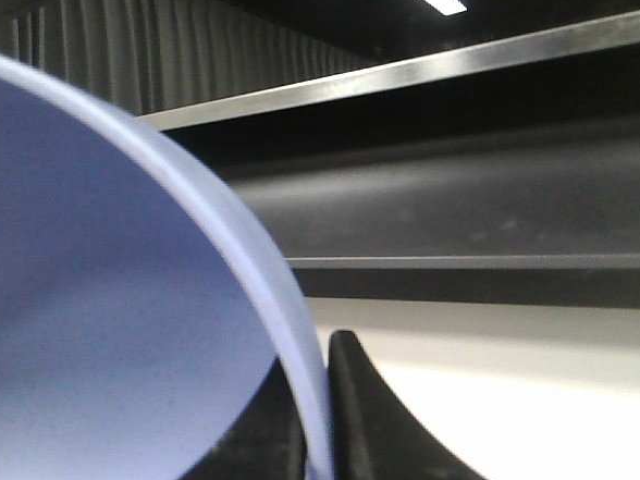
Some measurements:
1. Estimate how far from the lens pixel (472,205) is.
About 31.5 centimetres.
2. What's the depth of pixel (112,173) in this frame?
It's roughly 12.3 centimetres from the lens.
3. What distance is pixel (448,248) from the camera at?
The camera is 31.0 centimetres from pixel (448,248).
